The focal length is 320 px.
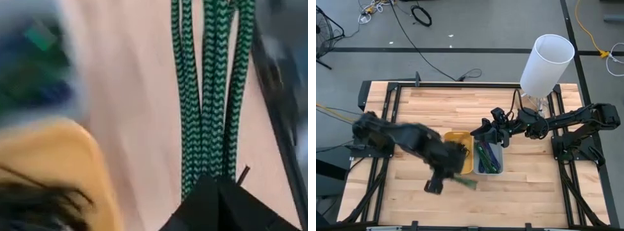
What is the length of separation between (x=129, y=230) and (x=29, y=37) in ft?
0.81

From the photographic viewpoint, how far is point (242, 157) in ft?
1.29

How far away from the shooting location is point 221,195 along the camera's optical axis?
86 millimetres

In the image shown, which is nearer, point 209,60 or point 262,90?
point 209,60

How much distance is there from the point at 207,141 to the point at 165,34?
1.018 ft

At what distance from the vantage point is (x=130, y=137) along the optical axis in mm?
382

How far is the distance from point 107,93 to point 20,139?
0.10 m

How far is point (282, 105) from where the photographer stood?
410 millimetres

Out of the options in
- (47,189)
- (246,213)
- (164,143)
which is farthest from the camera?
(164,143)

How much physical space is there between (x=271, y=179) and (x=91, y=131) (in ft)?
0.76

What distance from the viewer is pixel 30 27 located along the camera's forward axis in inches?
15.06

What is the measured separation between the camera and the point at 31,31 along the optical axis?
0.38m

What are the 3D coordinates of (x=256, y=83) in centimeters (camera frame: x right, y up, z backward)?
(13.4, 4.1, -40.9)

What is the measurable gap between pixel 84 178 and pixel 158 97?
127 mm

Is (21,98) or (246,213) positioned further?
(21,98)

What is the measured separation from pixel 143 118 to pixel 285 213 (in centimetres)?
22.0

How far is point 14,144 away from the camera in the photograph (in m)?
0.35

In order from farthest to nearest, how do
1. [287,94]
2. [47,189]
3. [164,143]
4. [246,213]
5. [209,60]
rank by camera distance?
[287,94], [164,143], [47,189], [209,60], [246,213]

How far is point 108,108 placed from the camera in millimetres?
383

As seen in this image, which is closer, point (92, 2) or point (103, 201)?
point (103, 201)

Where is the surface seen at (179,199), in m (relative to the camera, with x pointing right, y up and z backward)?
(0.031, -0.101, -0.379)

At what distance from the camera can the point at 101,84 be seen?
38.5 cm

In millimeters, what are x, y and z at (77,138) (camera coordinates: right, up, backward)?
(-77, -24, -338)
